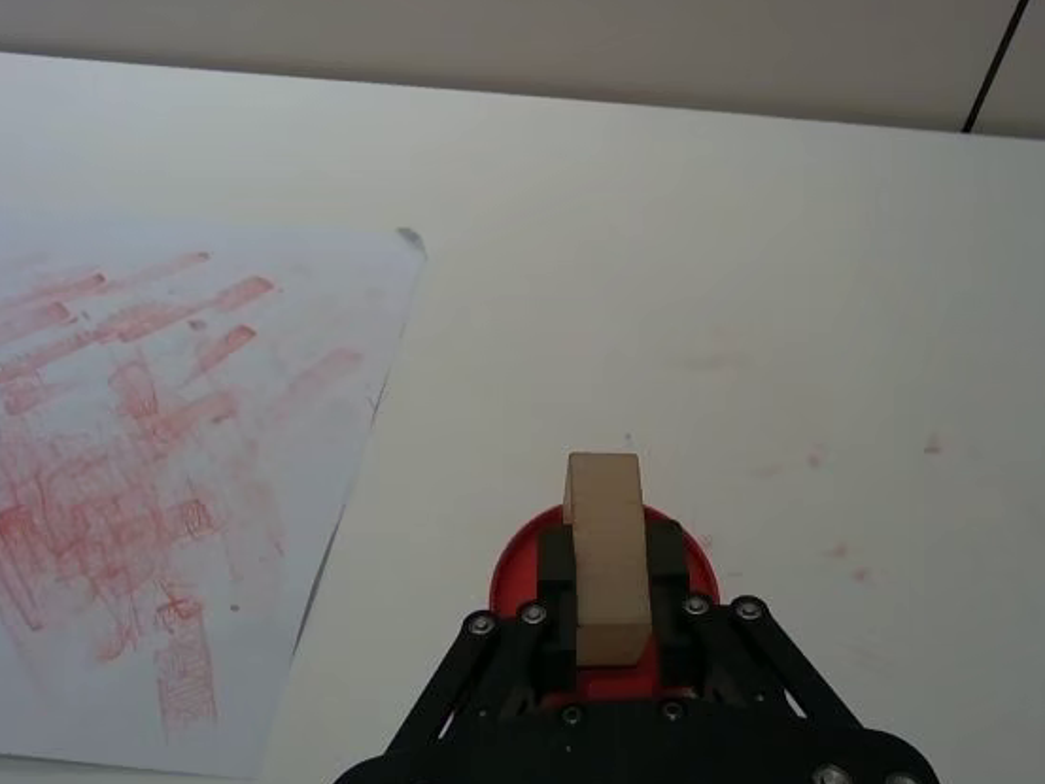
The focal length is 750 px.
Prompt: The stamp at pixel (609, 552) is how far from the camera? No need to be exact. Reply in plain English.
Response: The depth is 162 mm.

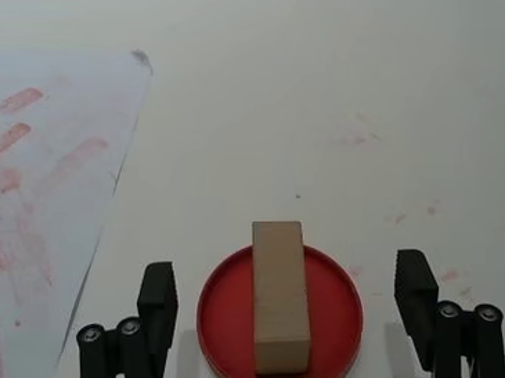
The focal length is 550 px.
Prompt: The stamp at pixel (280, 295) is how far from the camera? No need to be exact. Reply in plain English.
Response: The depth is 194 mm.

